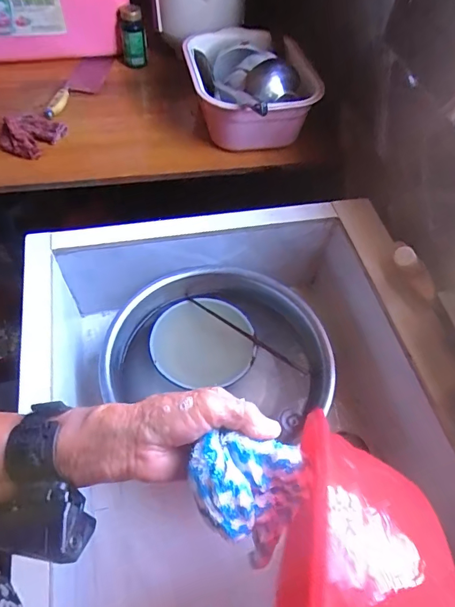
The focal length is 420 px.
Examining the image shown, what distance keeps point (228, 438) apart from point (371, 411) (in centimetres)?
67.9

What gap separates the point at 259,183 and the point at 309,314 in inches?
13.17

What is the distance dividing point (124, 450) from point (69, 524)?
0.181 ft

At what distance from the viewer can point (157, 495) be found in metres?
0.610

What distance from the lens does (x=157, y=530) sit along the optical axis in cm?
59.3

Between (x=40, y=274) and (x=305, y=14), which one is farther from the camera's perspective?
(x=305, y=14)

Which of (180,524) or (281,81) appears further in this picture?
(281,81)

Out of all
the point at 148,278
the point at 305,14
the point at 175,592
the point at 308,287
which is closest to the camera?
the point at 175,592

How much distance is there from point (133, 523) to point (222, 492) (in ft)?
1.296

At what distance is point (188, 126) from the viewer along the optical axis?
3.077 ft

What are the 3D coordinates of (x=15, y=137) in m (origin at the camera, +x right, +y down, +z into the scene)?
(-0.381, -0.297, 0.750)

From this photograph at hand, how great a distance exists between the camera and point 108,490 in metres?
0.618

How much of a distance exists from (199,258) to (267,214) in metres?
0.136

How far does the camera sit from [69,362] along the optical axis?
719 mm

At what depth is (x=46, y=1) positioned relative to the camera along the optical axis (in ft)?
2.693

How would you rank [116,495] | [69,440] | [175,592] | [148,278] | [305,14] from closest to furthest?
1. [69,440]
2. [175,592]
3. [116,495]
4. [148,278]
5. [305,14]

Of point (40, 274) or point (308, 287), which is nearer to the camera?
point (40, 274)

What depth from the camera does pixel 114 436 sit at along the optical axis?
29.3cm

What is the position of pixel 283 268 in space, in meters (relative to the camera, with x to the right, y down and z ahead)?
(0.106, -0.065, 0.788)

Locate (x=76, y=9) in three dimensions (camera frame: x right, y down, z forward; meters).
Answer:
(-0.333, -0.647, 0.919)

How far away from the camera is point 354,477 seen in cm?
30.4

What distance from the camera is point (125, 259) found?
0.674 metres

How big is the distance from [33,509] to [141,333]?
43.3cm
